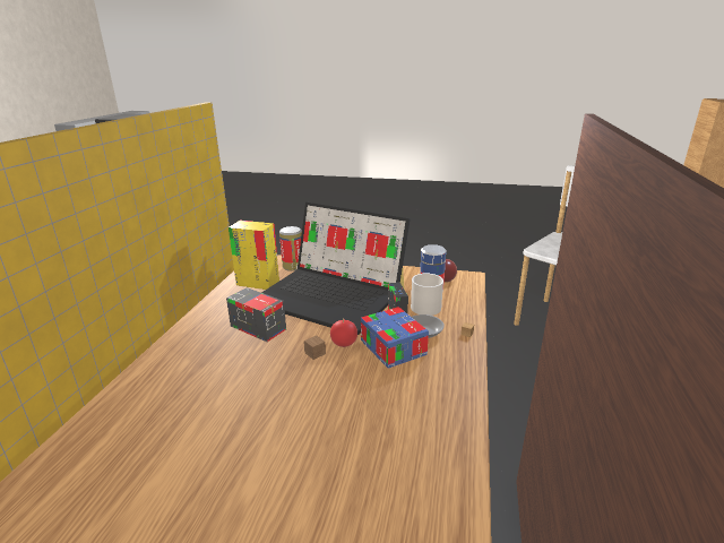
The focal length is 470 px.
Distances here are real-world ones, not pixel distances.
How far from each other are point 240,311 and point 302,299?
0.191 metres

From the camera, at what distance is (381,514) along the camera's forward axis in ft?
2.196

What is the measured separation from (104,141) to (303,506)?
82.1cm

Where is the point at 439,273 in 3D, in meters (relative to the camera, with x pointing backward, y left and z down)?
(-1.240, -0.206, 0.004)

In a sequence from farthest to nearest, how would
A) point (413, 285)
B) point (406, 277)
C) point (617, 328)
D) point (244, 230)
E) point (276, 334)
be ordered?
1. point (406, 277)
2. point (244, 230)
3. point (413, 285)
4. point (276, 334)
5. point (617, 328)

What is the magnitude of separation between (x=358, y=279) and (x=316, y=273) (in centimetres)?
13.9

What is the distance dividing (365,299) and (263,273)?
296 millimetres

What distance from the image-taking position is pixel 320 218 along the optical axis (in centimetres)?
134.4

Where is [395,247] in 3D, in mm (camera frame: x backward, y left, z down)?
(-1244, -89, -65)

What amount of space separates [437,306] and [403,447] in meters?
0.451

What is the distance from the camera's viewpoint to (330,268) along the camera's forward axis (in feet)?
4.398

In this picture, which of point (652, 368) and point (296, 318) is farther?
point (296, 318)

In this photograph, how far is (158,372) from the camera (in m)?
0.970

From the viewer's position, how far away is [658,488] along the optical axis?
23.24 inches

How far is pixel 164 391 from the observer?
0.915 meters

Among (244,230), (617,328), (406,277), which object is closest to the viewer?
(617,328)

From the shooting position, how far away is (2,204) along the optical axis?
2.547 ft

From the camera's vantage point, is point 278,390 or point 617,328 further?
point 278,390

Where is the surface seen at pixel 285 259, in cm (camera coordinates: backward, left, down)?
(-139.4, 22.8, -3.5)

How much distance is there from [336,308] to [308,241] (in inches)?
10.92

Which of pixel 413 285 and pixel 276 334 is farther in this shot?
pixel 413 285

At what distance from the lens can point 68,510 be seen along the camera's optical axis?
679 millimetres

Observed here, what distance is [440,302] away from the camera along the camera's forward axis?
3.842 ft
